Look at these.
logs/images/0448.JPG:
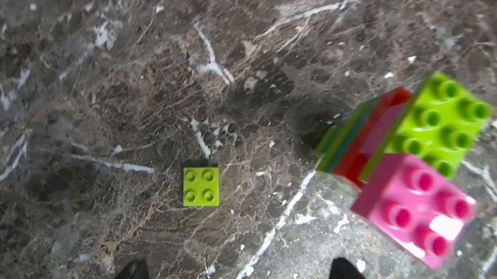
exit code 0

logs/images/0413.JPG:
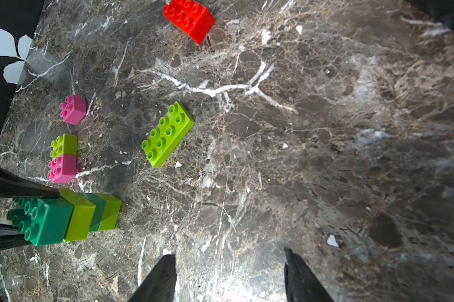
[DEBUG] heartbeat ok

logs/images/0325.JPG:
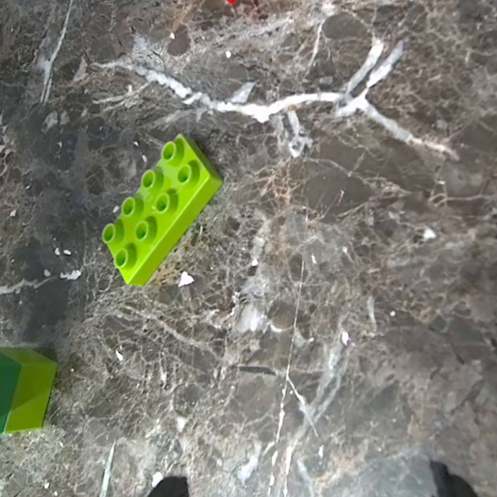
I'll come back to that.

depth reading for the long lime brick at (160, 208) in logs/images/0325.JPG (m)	0.218
